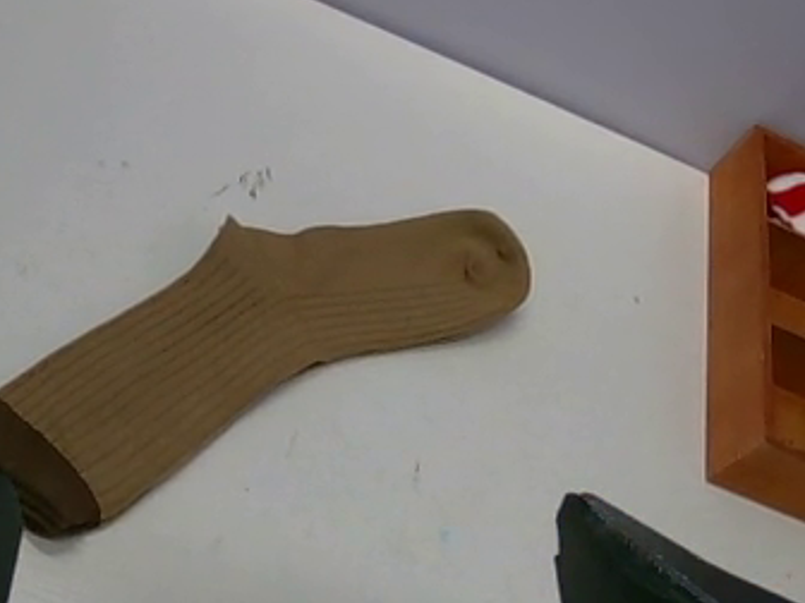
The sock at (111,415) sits 0.283 m from the gripper's fingertips.
